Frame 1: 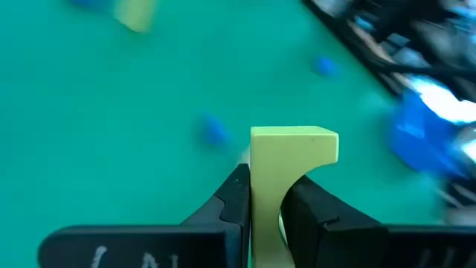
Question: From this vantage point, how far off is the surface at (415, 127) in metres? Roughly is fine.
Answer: about 0.41 metres

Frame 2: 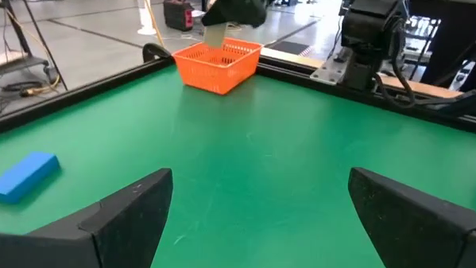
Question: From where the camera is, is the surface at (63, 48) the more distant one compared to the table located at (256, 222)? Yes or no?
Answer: yes

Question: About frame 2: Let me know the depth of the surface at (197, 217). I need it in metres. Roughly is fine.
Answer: about 0.24 metres

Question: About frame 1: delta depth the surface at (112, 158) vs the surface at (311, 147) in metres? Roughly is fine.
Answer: about 0.12 metres

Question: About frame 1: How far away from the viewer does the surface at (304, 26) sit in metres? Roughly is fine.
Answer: about 0.48 metres

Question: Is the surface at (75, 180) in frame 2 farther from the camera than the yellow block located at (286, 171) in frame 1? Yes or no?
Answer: yes

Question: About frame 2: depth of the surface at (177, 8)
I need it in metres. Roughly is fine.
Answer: about 4.03 metres

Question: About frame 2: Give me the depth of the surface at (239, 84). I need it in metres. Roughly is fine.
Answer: about 0.49 metres

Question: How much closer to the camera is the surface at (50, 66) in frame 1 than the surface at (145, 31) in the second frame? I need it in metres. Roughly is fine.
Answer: 3.75 metres

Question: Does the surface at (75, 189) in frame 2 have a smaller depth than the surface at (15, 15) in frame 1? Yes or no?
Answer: no

